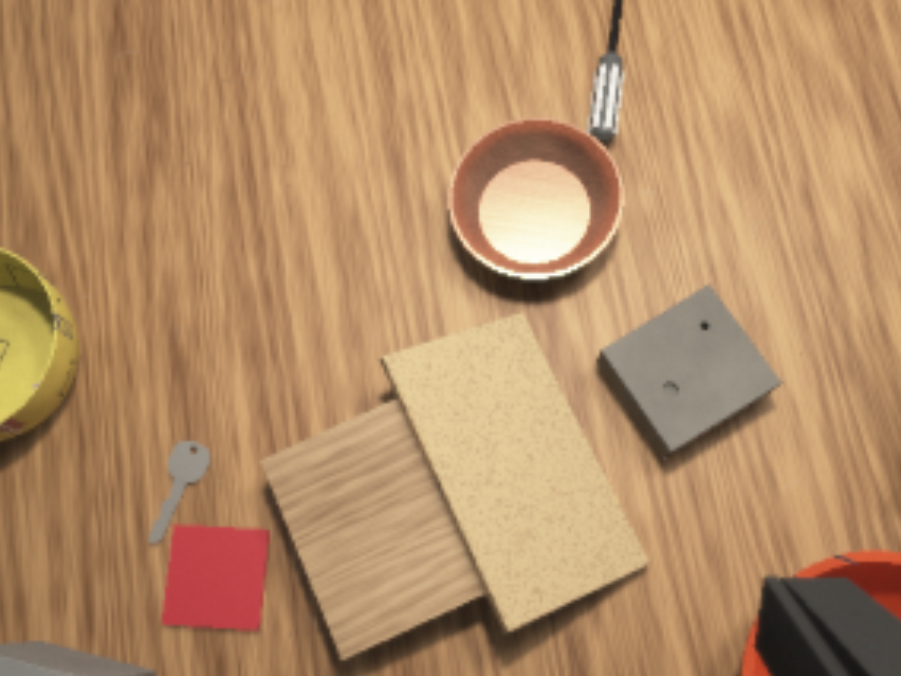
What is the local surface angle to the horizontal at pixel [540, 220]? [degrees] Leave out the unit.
0
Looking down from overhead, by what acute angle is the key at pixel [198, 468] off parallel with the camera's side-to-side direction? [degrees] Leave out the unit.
68
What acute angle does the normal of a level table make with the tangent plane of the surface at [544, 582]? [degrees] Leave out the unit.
68
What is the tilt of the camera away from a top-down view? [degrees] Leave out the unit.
18
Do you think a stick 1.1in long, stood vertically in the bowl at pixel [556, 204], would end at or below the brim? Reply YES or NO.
NO
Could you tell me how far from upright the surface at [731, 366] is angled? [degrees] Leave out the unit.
90
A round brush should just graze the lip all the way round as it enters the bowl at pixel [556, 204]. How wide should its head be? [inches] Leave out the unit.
3.2
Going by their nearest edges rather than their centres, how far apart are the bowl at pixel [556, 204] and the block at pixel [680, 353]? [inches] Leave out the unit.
1.6
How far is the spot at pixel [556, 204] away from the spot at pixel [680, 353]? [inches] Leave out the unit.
4.0
